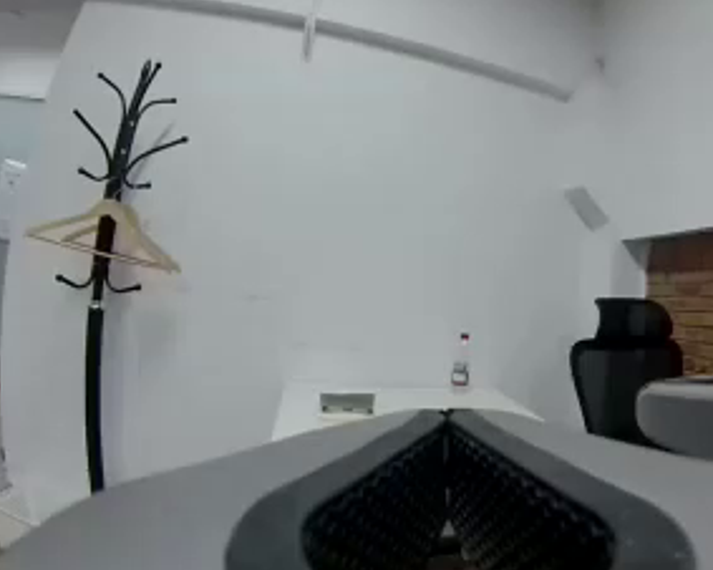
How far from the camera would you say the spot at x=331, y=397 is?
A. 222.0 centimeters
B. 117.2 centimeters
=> B.
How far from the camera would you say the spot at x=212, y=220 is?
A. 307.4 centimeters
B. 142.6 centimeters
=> B.
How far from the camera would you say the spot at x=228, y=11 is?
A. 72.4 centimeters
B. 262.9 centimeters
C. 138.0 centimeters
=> C.
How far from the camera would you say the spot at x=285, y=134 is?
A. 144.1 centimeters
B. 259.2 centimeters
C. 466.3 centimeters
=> A.
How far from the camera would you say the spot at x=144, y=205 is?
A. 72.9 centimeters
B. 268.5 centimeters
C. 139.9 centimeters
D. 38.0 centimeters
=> C.
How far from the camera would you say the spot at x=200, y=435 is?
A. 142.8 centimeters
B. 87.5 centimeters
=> A.
